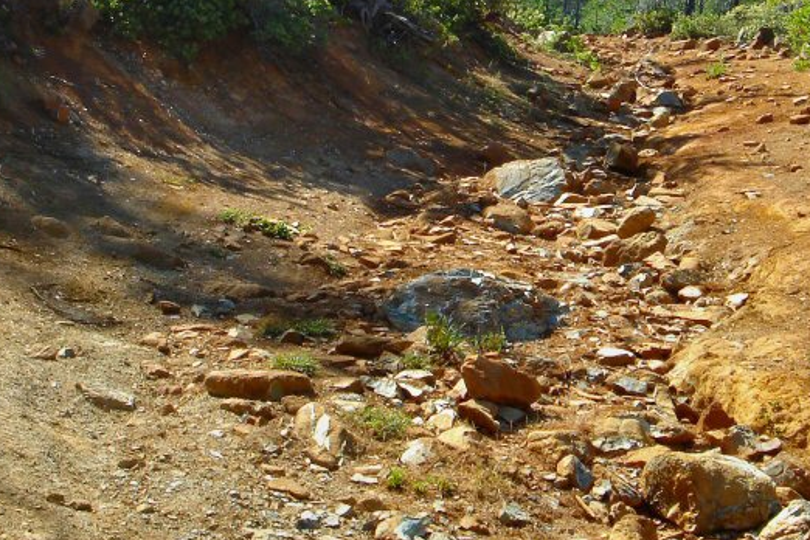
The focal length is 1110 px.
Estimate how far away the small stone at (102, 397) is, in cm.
718.4
